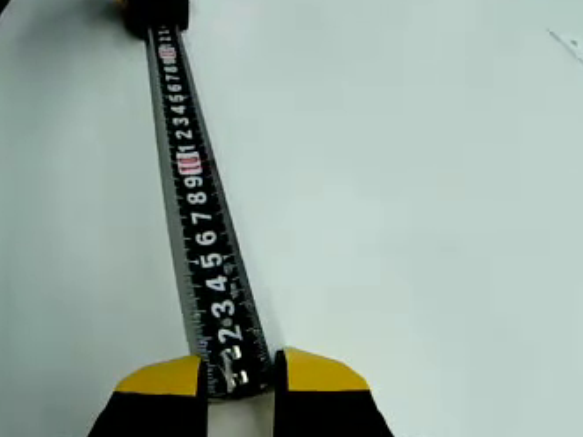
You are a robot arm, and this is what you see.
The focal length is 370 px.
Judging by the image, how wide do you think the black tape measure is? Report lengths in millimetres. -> 25
